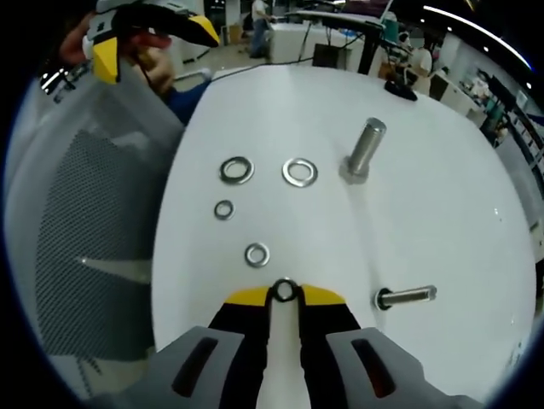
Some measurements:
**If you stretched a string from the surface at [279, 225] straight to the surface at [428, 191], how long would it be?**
0.196 m

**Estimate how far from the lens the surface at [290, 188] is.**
0.167 m

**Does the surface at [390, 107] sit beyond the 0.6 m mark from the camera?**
no

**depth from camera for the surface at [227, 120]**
0.227 m

